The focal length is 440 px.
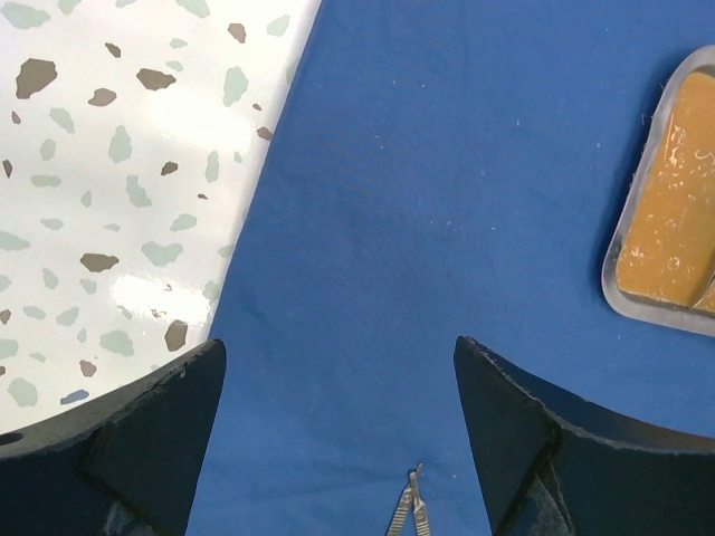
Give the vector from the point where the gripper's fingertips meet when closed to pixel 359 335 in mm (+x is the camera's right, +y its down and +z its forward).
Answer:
(5, 17, 133)

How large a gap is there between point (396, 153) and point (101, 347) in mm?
211

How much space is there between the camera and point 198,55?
9.31 inches

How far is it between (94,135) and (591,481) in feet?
0.884

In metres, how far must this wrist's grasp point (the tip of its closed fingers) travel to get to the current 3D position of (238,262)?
0.132

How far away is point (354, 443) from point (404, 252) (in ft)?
0.441

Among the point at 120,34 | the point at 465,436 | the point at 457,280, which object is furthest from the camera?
the point at 465,436

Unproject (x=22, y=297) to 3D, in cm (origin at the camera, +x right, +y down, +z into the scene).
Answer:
(-19.3, 1.5, 24.2)

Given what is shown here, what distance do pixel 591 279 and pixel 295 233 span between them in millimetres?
211

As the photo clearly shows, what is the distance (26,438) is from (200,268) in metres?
0.193

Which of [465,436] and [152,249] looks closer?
[152,249]

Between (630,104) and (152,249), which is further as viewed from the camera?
(630,104)

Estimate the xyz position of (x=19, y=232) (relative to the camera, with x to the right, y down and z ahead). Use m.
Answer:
(-0.189, -0.021, 0.236)

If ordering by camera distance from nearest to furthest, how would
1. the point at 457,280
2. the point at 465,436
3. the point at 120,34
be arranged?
the point at 120,34
the point at 457,280
the point at 465,436

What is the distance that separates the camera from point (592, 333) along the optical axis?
0.319 metres

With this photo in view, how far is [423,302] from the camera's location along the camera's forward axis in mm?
287

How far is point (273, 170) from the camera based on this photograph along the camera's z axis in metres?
0.252

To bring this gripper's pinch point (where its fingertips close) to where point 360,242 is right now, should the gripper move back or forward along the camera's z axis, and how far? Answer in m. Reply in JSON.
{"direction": "forward", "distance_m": 0.122}

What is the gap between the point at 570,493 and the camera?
0.070m

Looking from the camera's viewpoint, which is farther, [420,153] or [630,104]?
[630,104]

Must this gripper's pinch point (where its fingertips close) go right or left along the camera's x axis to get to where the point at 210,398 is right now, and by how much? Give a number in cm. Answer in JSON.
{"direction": "left", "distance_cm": 3.9}

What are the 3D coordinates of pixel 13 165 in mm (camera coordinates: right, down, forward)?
(-187, -56, 229)

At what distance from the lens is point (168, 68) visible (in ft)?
0.770

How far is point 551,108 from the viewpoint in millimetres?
280

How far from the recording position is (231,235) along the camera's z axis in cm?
25.9

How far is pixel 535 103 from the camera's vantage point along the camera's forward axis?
0.908 ft

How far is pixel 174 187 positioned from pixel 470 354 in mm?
198
